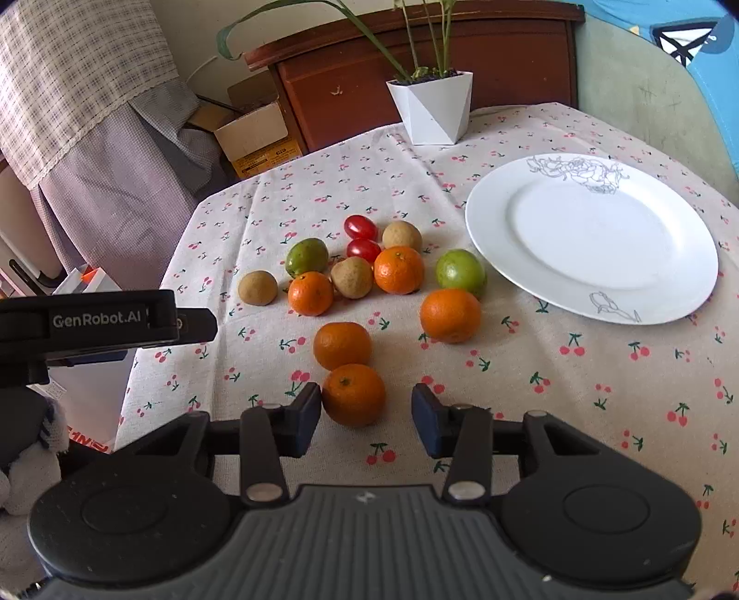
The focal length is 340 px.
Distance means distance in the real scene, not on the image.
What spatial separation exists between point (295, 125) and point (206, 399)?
38.5 centimetres

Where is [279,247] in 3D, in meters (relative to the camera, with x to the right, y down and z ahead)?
(-0.076, -0.056, 0.297)

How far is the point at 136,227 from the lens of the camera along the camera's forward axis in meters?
0.48

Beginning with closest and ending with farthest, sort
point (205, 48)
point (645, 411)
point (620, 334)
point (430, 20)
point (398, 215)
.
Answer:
1. point (645, 411)
2. point (620, 334)
3. point (398, 215)
4. point (430, 20)
5. point (205, 48)

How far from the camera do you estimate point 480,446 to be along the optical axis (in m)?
0.07

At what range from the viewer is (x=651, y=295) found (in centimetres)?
15.2

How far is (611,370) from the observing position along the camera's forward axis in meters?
0.14

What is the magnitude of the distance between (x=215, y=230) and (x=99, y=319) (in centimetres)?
29.8

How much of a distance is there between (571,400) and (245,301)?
218 millimetres

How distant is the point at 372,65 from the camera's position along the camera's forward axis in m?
0.36

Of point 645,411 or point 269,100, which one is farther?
point 269,100

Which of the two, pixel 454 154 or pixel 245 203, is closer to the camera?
pixel 454 154

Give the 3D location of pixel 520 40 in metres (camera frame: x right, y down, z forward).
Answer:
(0.221, -0.384, 0.339)

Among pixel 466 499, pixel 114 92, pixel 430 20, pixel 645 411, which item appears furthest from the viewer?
pixel 114 92

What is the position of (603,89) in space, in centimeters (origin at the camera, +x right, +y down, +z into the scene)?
(35.9, -33.2, 34.1)

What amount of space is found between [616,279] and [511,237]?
0.08 m

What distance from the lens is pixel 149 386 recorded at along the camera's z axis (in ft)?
0.72

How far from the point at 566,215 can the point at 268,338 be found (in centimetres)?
23.8

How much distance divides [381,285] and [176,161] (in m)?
0.48

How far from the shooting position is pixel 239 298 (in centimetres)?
26.1

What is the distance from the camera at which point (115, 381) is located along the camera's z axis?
0.38 m

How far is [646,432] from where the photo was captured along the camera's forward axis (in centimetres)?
11.8

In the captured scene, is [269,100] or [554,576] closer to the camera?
[554,576]
